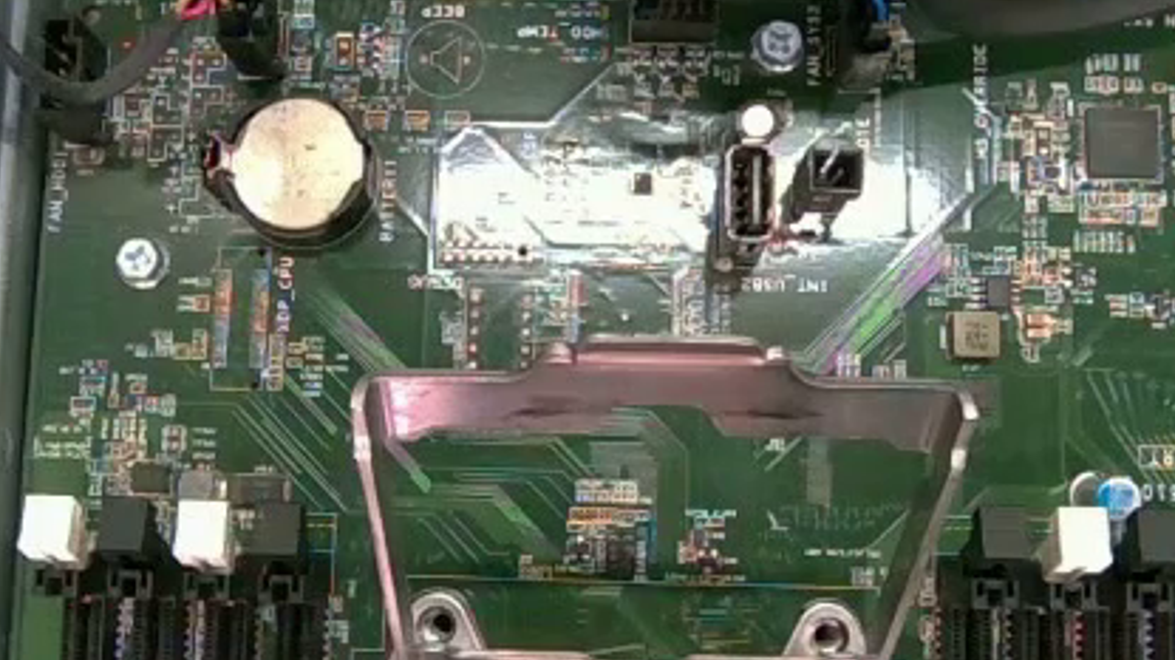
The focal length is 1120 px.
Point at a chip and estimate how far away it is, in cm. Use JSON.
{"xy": [1122, 137], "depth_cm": 16.7}
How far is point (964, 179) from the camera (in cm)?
16.7
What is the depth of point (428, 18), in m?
0.17
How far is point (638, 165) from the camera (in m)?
0.17
